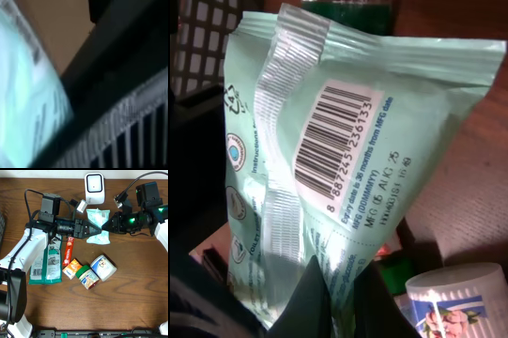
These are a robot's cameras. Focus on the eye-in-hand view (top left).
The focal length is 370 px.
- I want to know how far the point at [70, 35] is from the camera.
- around 89.6 cm
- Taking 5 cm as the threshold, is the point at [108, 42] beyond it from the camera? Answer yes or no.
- yes
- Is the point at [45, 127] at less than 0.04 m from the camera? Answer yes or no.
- no
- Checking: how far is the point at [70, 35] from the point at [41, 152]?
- around 81.8 cm
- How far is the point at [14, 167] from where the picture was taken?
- around 8.0 cm
